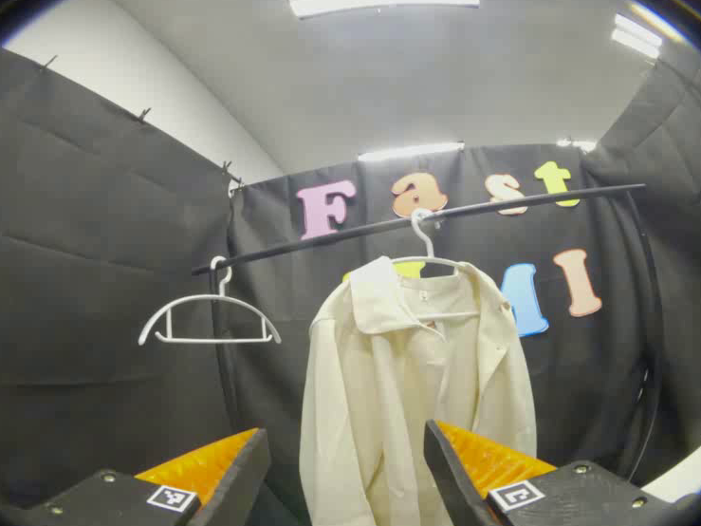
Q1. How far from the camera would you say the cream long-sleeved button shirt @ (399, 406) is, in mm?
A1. approx. 373 mm

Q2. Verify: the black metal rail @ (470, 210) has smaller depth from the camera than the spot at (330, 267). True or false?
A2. true

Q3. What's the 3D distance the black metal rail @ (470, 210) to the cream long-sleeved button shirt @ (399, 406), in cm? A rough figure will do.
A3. approx. 42 cm

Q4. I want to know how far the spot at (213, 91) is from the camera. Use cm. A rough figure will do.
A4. approx. 225 cm

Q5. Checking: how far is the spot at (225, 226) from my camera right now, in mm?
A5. approx. 1527 mm

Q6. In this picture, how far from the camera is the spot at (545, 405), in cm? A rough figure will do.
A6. approx. 90 cm

